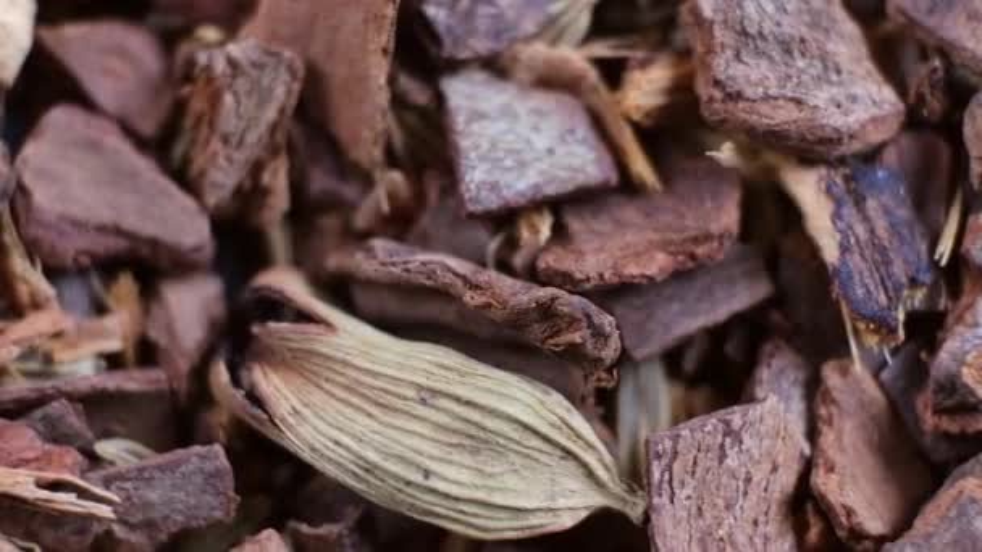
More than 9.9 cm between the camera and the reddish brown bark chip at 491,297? No.
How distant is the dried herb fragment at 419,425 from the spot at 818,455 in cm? ~1.3 cm.
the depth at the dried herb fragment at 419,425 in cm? ~6.4 cm.
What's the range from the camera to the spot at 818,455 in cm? ~6.5 cm.
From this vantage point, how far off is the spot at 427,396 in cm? ~6.4 cm.
